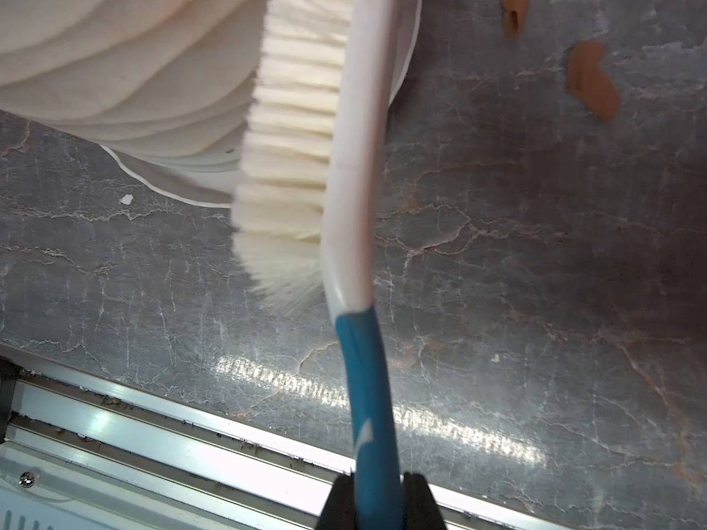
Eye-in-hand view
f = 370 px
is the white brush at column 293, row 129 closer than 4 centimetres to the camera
Nope.
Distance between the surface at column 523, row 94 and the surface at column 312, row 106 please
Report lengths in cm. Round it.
17 centimetres.
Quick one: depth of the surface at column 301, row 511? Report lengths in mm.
230 millimetres.
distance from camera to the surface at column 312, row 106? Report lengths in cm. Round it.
9 centimetres.
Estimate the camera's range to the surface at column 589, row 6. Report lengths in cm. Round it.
21 centimetres.
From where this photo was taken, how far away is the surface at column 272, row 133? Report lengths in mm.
96 millimetres.
